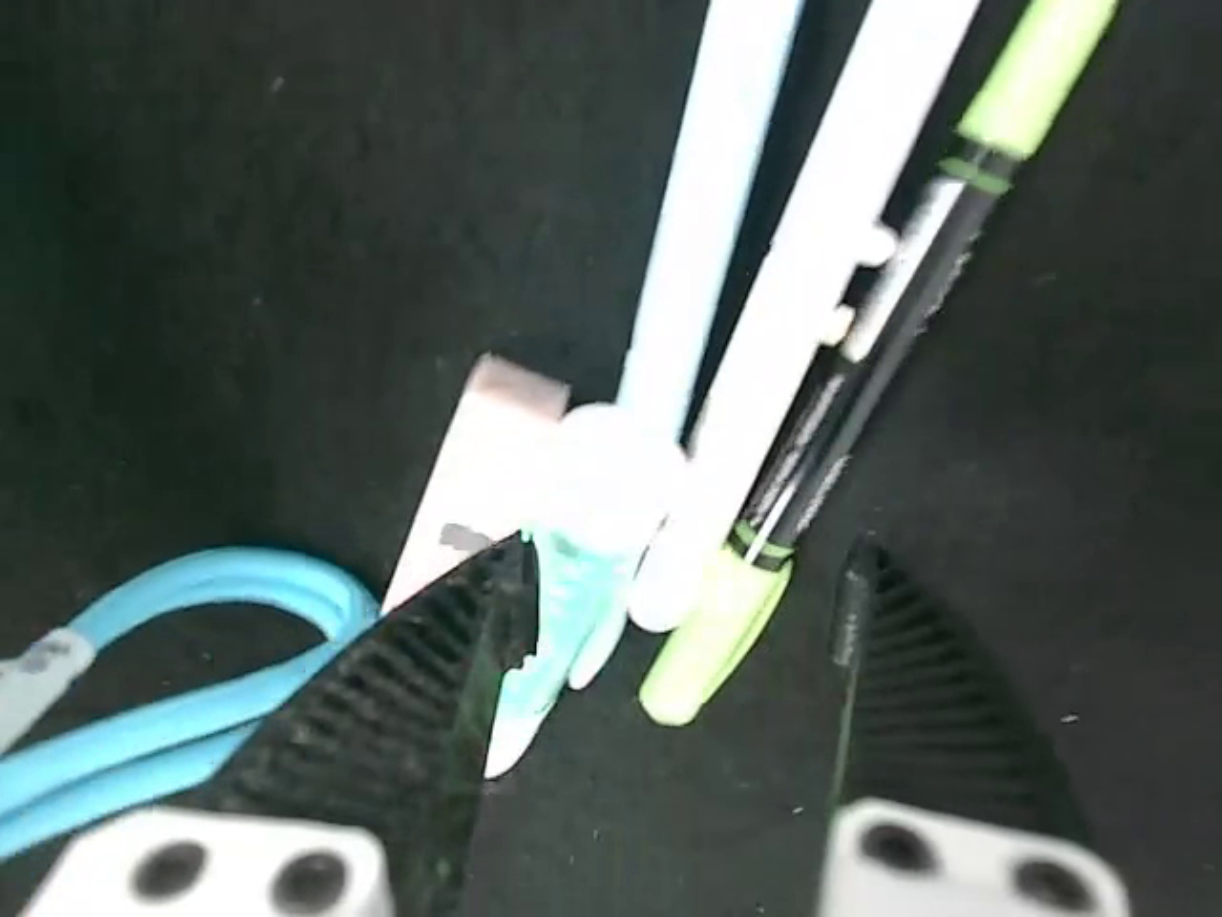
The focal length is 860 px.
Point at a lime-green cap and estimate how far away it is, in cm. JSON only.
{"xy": [1012, 113], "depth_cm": 11.7}
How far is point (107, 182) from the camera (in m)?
0.14
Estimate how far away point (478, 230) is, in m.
0.14
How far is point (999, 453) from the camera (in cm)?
14.8
